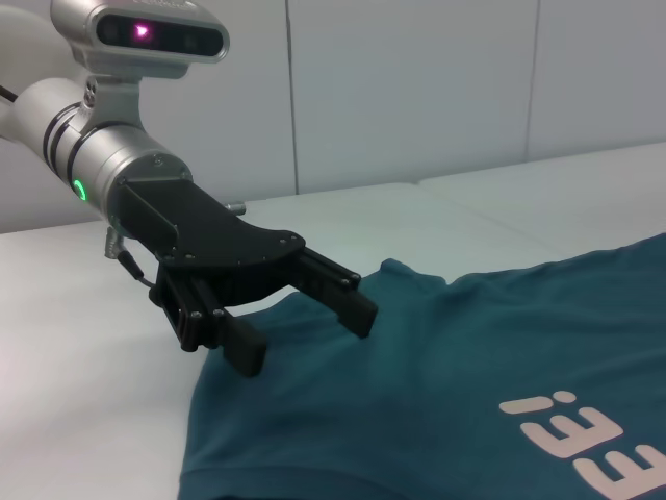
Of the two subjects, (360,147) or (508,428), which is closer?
(508,428)

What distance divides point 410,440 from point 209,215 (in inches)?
6.95

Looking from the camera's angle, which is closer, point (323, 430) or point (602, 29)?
point (323, 430)

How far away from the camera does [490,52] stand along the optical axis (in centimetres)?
96.3

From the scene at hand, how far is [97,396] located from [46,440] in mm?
49

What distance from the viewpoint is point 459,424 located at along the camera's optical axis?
38.6 centimetres

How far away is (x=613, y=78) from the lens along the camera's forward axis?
1.050 m

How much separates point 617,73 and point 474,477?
2.975 ft

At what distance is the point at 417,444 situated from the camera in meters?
0.369

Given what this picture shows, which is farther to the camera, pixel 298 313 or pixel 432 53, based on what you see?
pixel 432 53

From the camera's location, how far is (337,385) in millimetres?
427

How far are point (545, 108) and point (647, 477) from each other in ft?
2.605

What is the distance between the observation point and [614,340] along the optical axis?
479 millimetres

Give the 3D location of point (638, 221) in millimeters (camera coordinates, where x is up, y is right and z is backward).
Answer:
(36, 349, -743)

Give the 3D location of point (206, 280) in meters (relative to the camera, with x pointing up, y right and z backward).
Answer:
(-0.015, -0.069, -0.326)

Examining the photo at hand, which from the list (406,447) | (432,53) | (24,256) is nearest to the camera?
(406,447)

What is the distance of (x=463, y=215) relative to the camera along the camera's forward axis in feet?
2.613

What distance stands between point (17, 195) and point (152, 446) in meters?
0.555

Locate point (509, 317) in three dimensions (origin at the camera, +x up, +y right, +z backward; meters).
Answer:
(-0.053, 0.138, -0.515)

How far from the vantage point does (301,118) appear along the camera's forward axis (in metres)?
0.902

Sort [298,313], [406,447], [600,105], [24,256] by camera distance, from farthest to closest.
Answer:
1. [600,105]
2. [24,256]
3. [298,313]
4. [406,447]

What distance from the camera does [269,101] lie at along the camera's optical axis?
2.882 ft

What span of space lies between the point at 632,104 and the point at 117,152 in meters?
0.964
